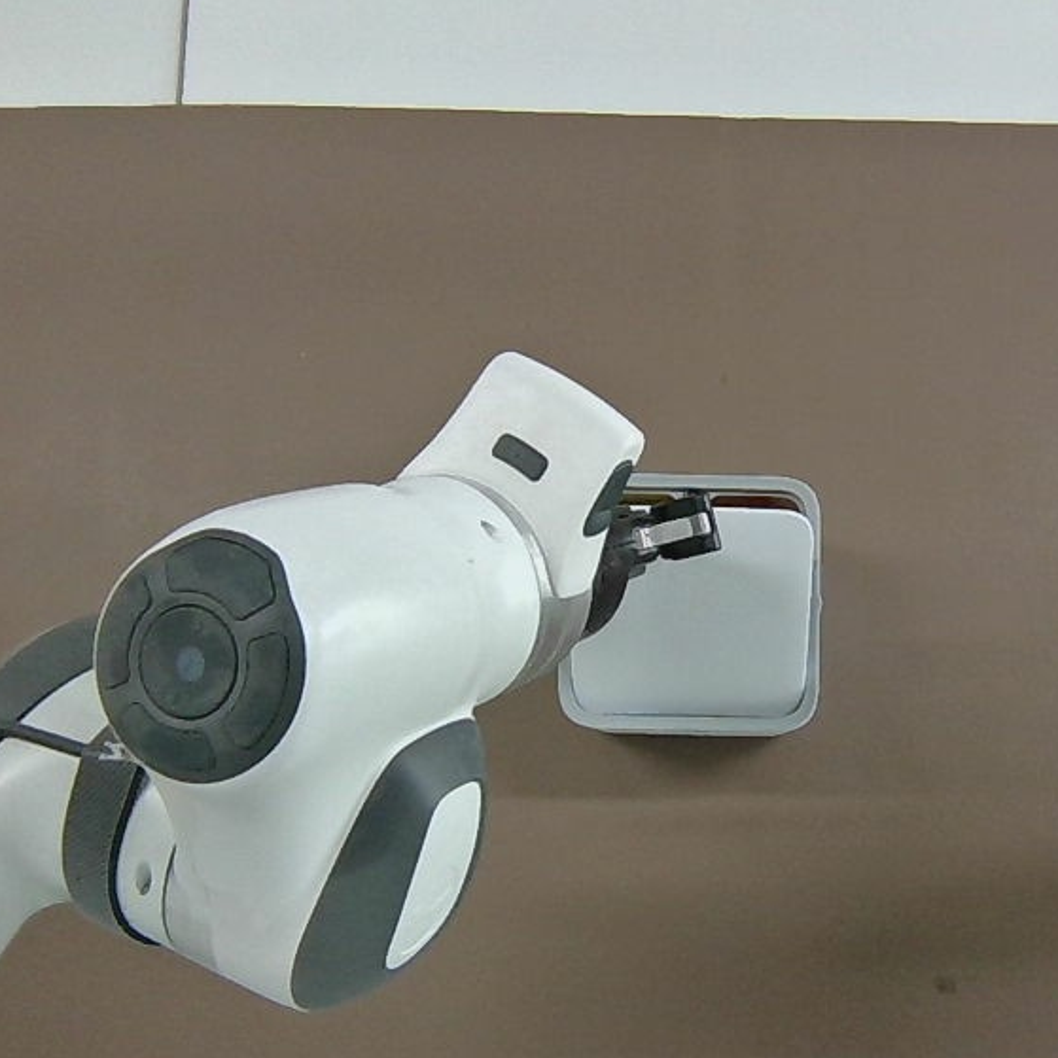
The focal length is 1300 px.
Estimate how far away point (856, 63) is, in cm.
94.3
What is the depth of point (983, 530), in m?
0.89
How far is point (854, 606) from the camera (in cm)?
88.5
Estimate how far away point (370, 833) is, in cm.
41.1
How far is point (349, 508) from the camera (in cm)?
40.3
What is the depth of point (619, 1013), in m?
0.85
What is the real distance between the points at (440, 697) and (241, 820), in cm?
7.4
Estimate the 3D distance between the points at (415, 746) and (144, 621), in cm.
9.2
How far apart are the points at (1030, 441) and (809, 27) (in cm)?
34.6
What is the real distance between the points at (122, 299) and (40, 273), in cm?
6.4
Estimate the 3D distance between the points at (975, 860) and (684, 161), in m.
0.53
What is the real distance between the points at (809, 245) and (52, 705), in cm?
63.5
